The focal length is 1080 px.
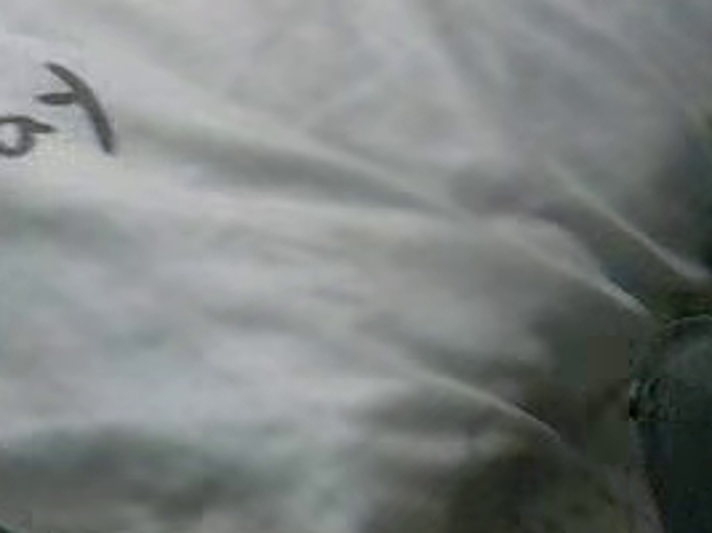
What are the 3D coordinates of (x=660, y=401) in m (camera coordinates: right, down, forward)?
(0.028, 0.013, 0.104)

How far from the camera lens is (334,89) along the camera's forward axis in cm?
30.3

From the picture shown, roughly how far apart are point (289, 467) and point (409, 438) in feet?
0.09

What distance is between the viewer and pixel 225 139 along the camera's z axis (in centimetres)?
28.0

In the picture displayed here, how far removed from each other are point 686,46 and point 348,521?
25.5cm

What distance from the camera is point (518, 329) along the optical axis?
0.908 ft

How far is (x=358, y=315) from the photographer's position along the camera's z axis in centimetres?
25.7

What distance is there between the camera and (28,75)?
11.32 inches

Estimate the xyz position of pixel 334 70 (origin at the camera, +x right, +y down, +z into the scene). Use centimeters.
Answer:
(-0.6, -5.4, 30.8)

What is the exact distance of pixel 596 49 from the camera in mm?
373

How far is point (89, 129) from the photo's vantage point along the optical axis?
10.96 inches

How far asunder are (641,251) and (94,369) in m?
0.17

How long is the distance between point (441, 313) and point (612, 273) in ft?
0.28

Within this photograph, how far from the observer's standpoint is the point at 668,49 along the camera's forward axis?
405 millimetres

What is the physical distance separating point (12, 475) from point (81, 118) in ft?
0.31

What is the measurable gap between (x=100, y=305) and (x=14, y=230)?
0.03m

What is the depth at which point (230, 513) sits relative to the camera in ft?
0.80

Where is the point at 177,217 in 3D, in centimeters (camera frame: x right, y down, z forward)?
(-4.4, -1.2, 26.6)
